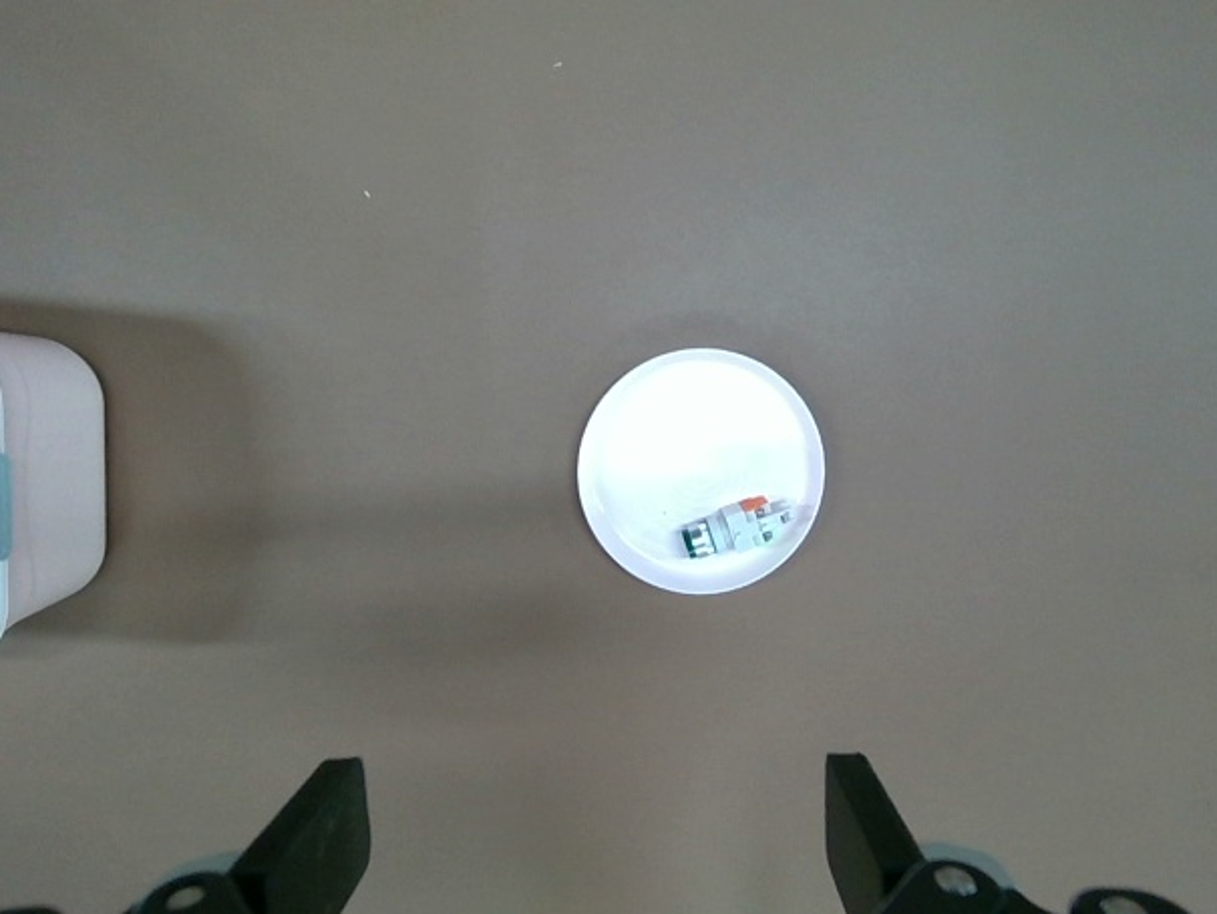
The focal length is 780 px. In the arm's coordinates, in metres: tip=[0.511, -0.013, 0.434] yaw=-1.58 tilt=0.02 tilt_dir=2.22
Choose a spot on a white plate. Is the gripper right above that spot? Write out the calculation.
White plate: pixel (684, 433)
Going straight down, the gripper lands at: (639, 490)
Error right in the picture ~ 0.036 m
Error up in the picture ~ 0.042 m
Picture right, in the arm's axes = (cos(yaw), sin(yaw)) = (cos(-1.58), sin(-1.58)) = (-0.009, -1.000)
Picture up, in the arm's axes = (-sin(yaw), cos(yaw)) = (1.000, -0.009)
Move = error right * picture right + error up * picture up = 0.036 * (-0.009, -1.000) + 0.042 * (1.000, -0.009) = (0.042, -0.036) m
New position = tip + move = (0.511, -0.013) + (0.042, -0.036) = (0.553, -0.049) m
Length of the move = sqrt(0.042**2 + (-0.036)**2) = 0.055 m
Lined up (within 0.02 m)? 0.055 >= 0.02, so no
